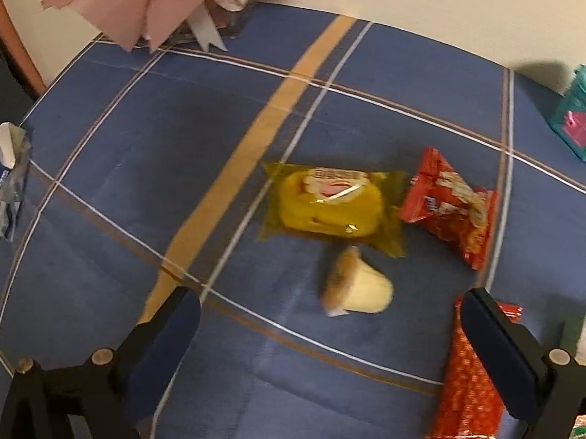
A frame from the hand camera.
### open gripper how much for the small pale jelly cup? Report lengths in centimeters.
4.3

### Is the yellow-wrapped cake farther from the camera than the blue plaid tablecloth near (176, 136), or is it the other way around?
blue plaid tablecloth

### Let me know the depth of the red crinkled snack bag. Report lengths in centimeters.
21.1

